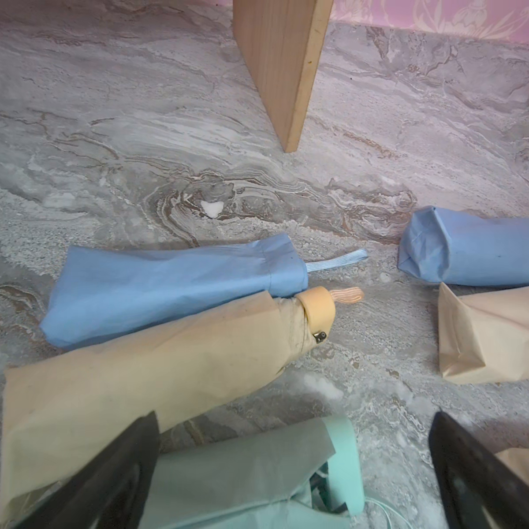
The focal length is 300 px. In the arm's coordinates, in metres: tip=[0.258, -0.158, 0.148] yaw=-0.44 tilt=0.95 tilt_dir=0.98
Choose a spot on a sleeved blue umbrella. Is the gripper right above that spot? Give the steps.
Sleeved blue umbrella: at (172, 294)
Spot straight below the gripper: (254, 422)
Gap right in the picture ~ -0.061 m
Gap up in the picture ~ 0.069 m
Picture right, in the arm's axes = (cos(yaw), sin(yaw)) = (cos(-0.44), sin(-0.44)) = (0.905, -0.426)
Picture up, in the arm's axes = (-sin(yaw), cos(yaw)) = (0.426, 0.905)
Move = gap right * picture right + gap up * picture up = -0.061 * (0.905, -0.426) + 0.069 * (0.426, 0.905) = (-0.026, 0.088) m
New position = tip + move = (0.258, -0.158) + (-0.026, 0.088) = (0.232, -0.070) m
Distance to move = sqrt((-0.026)**2 + 0.088**2) = 0.092 m
Lined up (within 0.02 m)? 0.092 >= 0.02, so no
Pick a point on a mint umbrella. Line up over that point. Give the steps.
Mint umbrella: at (249, 477)
Spot straight below the gripper: (254, 422)
Gap right in the picture ~ -0.006 m
Gap up in the picture ~ -0.024 m
Picture right, in the arm's axes = (cos(yaw), sin(yaw)) = (cos(-0.44), sin(-0.44)) = (0.905, -0.426)
Picture up, in the arm's axes = (-sin(yaw), cos(yaw)) = (0.426, 0.905)
Move = gap right * picture right + gap up * picture up = -0.006 * (0.905, -0.426) + (-0.024) * (0.426, 0.905) = (-0.016, -0.019) m
New position = tip + move = (0.258, -0.158) + (-0.016, -0.019) = (0.242, -0.177) m
Distance to move = sqrt((-0.016)**2 + (-0.019)**2) = 0.025 m
Already lined up (within 0.02 m)? 0.025 >= 0.02, so no
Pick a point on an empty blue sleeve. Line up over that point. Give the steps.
Empty blue sleeve: at (478, 256)
Spot straight below the gripper: (254, 422)
Gap right in the picture ~ 0.183 m
Gap up in the picture ~ 0.120 m
Picture right, in the arm's axes = (cos(yaw), sin(yaw)) = (cos(-0.44), sin(-0.44)) = (0.905, -0.426)
Picture up, in the arm's axes = (-sin(yaw), cos(yaw)) = (0.426, 0.905)
Move = gap right * picture right + gap up * picture up = 0.183 * (0.905, -0.426) + 0.120 * (0.426, 0.905) = (0.217, 0.031) m
New position = tip + move = (0.258, -0.158) + (0.217, 0.031) = (0.475, -0.127) m
Distance to move = sqrt(0.217**2 + 0.031**2) = 0.219 m
Already lined up (within 0.02 m)? 0.219 >= 0.02, so no
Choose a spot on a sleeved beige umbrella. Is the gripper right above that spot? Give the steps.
Sleeved beige umbrella: at (147, 380)
Spot straight below the gripper: (254, 422)
Gap right in the picture ~ -0.065 m
Gap up in the picture ~ 0.020 m
Picture right, in the arm's axes = (cos(yaw), sin(yaw)) = (cos(-0.44), sin(-0.44)) = (0.905, -0.426)
Picture up, in the arm's axes = (-sin(yaw), cos(yaw)) = (0.426, 0.905)
Move = gap right * picture right + gap up * picture up = -0.065 * (0.905, -0.426) + 0.020 * (0.426, 0.905) = (-0.050, 0.046) m
New position = tip + move = (0.258, -0.158) + (-0.050, 0.046) = (0.208, -0.112) m
Distance to move = sqrt((-0.050)**2 + 0.046**2) = 0.068 m
Lined up (within 0.02 m)? 0.068 >= 0.02, so no
